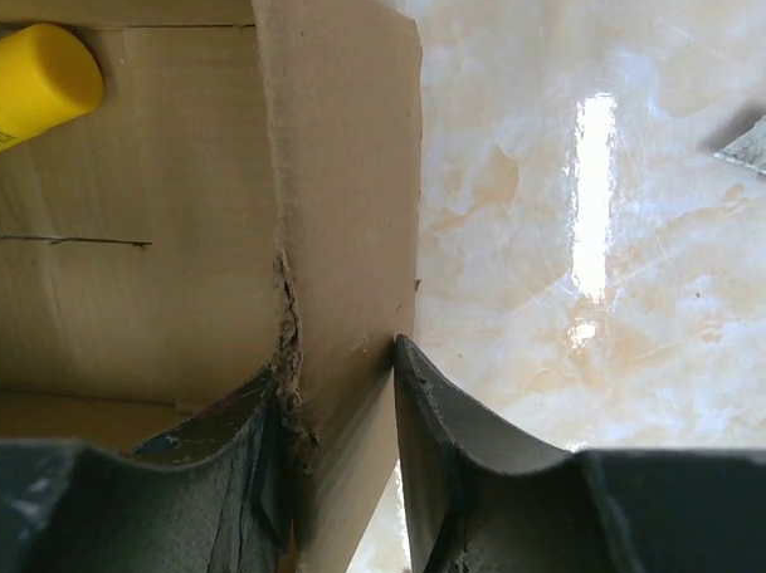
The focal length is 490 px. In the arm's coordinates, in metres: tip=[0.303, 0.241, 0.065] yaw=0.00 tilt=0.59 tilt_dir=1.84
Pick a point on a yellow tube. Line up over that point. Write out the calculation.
Yellow tube: at (34, 79)
Spot straight below the gripper: (351, 348)
Error right in the picture ~ -0.108 m
Error up in the picture ~ 0.078 m
Picture right, in the arm's axes = (cos(yaw), sin(yaw)) = (cos(0.00), sin(0.00)) = (1.000, 0.000)
Picture up, in the arm's axes = (-sin(yaw), cos(yaw)) = (0.000, 1.000)
Move = error right * picture right + error up * picture up = -0.108 * (1.000, 0.000) + 0.078 * (0.000, 1.000) = (-0.108, 0.078) m
Target = tip + move = (0.303, 0.241) + (-0.108, 0.078) = (0.195, 0.319) m
Distance to move = sqrt((-0.108)**2 + 0.078**2) = 0.133 m
Already lined up (within 0.02 m)? 0.133 >= 0.02, so no
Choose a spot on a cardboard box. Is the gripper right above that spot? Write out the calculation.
Cardboard box: at (253, 136)
Spot straight below the gripper: (351, 348)
Error right in the picture ~ -0.046 m
Error up in the picture ~ 0.060 m
Picture right, in the arm's axes = (cos(yaw), sin(yaw)) = (cos(0.00), sin(0.00)) = (1.000, 0.000)
Picture up, in the arm's axes = (-sin(yaw), cos(yaw)) = (0.000, 1.000)
Move = error right * picture right + error up * picture up = -0.046 * (1.000, 0.000) + 0.060 * (0.000, 1.000) = (-0.046, 0.060) m
Target = tip + move = (0.303, 0.241) + (-0.046, 0.060) = (0.257, 0.301) m
Distance to move = sqrt((-0.046)**2 + 0.060**2) = 0.076 m
Lined up (within 0.02 m)? 0.076 >= 0.02, so no
